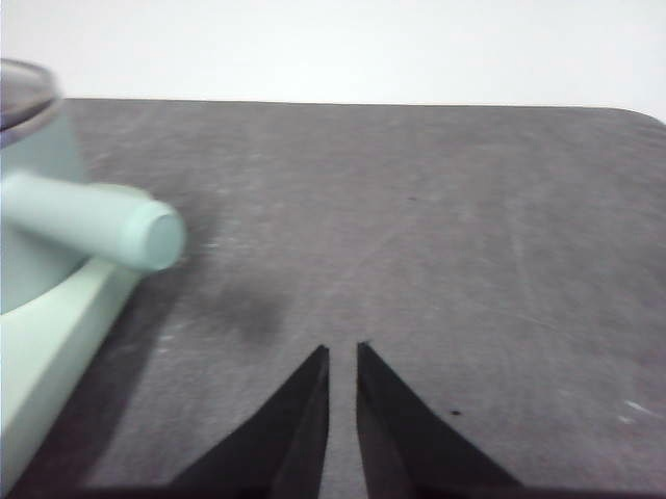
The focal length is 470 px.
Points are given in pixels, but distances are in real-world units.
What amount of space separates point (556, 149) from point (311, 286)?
0.384 m

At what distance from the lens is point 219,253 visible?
375 mm

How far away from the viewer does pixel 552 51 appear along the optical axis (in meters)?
0.635

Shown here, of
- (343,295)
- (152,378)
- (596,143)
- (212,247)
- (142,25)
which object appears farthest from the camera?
(142,25)

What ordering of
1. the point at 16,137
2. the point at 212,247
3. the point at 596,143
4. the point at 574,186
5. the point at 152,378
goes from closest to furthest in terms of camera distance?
1. the point at 16,137
2. the point at 152,378
3. the point at 212,247
4. the point at 574,186
5. the point at 596,143

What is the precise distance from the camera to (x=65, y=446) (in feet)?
0.775

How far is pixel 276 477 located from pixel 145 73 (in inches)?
28.32

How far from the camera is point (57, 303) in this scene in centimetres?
24.2

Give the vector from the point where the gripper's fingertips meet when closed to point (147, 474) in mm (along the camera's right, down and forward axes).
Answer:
(-94, 79, 103)

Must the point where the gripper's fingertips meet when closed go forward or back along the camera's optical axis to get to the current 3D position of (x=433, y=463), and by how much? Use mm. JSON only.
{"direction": "back", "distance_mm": 52}

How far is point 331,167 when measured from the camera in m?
0.510

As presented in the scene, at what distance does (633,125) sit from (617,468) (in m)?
0.555

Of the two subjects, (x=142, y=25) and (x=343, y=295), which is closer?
(x=343, y=295)

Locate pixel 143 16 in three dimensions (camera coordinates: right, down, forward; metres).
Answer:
(-0.265, -0.311, 0.630)

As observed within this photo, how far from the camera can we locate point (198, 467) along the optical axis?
2.82 inches

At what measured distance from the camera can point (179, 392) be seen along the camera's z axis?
26.5 centimetres

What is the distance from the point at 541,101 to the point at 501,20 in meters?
0.130

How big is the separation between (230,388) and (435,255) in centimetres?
19.3

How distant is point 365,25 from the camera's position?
62.7 cm

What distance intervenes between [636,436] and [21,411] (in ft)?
0.966

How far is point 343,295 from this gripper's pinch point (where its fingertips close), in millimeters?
213

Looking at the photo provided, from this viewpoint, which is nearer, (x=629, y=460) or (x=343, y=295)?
(x=629, y=460)

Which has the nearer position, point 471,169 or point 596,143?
point 471,169

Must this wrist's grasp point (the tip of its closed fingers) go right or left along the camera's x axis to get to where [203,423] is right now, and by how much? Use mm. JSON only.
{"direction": "left", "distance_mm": 74}

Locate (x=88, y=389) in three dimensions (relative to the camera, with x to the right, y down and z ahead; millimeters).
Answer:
(-142, 80, 265)

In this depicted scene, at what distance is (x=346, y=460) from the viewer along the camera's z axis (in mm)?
234

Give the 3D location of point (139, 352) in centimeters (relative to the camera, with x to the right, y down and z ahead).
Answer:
(-12.3, 6.4, 28.8)
